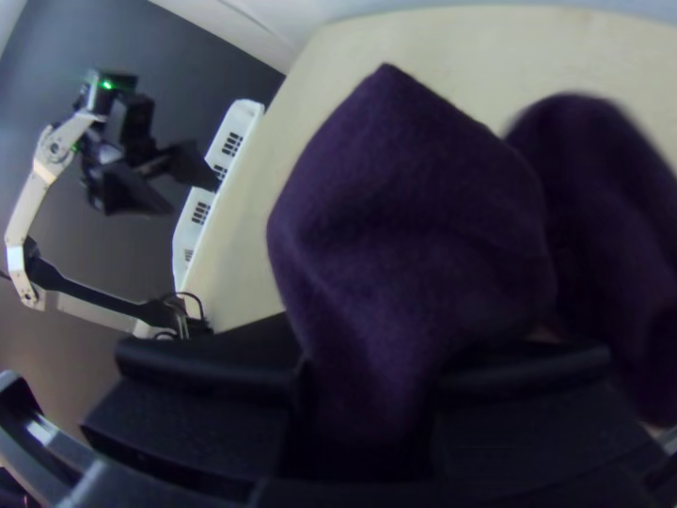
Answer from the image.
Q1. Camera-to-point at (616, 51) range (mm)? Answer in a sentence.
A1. Along the camera's viewing axis, the point at (616, 51) is 148 mm out.

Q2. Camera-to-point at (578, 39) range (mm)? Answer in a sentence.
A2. Along the camera's viewing axis, the point at (578, 39) is 176 mm out.

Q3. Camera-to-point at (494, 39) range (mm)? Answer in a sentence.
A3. Along the camera's viewing axis, the point at (494, 39) is 249 mm out.

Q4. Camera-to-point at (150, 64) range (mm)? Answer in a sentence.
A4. Along the camera's viewing axis, the point at (150, 64) is 1150 mm out.

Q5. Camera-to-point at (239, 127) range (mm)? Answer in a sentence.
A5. Along the camera's viewing axis, the point at (239, 127) is 1014 mm out.

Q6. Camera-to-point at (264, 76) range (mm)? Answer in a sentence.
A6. Along the camera's viewing axis, the point at (264, 76) is 1452 mm out.

